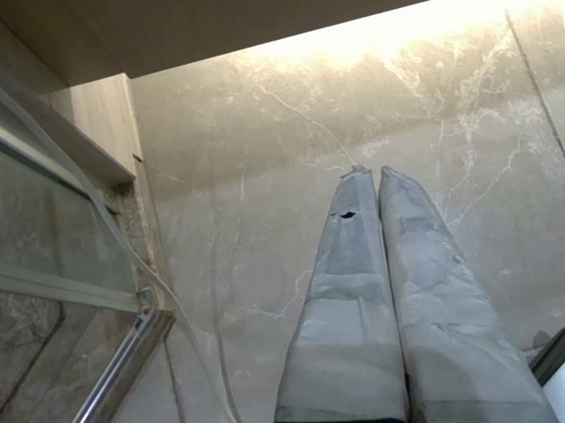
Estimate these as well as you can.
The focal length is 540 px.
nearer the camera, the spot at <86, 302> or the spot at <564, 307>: spot at <86, 302>
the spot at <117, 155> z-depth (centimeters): 65.9
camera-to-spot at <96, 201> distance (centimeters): 64.6
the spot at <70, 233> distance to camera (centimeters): 54.6
